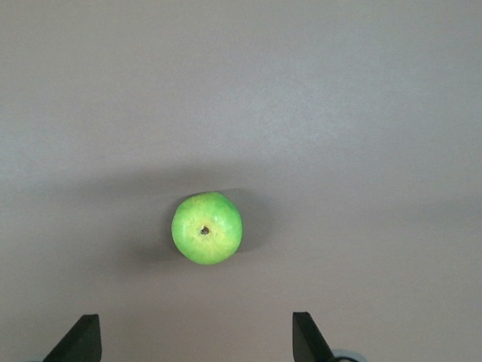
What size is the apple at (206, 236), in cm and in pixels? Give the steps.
Real span ≈ 7.7 cm
Edges: (206, 192), (206, 264)
Apparent span = 264 − 192 = 72 px
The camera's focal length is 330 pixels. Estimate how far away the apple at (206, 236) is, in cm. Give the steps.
Distance = focal length × real span / apparent span = 330 × 7.7 / 72 = 35.3 cm
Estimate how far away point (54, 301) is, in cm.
43.0
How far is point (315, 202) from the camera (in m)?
0.392
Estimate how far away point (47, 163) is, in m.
0.399
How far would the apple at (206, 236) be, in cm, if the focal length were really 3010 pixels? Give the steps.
Distance = focal length × real span / apparent span = 3010 × 7.7 / 72 = 321.9 cm
